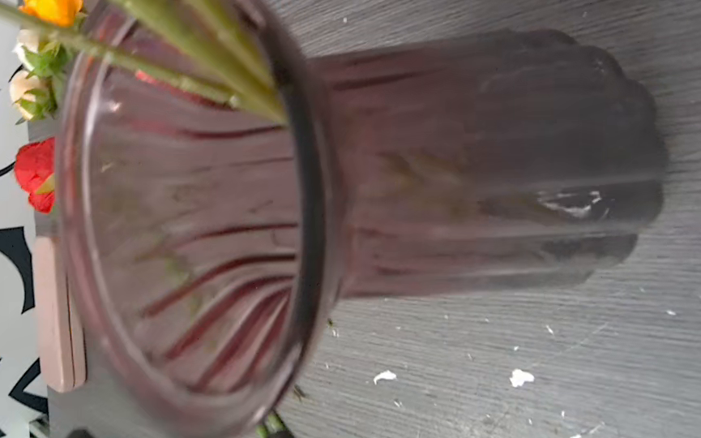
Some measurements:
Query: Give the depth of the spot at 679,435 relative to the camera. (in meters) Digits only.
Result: 0.274
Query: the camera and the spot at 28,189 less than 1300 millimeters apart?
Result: yes
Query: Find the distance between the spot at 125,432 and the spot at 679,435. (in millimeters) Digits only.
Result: 499
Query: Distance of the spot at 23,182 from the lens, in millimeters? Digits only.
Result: 577
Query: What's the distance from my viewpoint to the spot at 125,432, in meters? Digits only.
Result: 0.581
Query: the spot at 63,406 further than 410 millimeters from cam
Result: yes
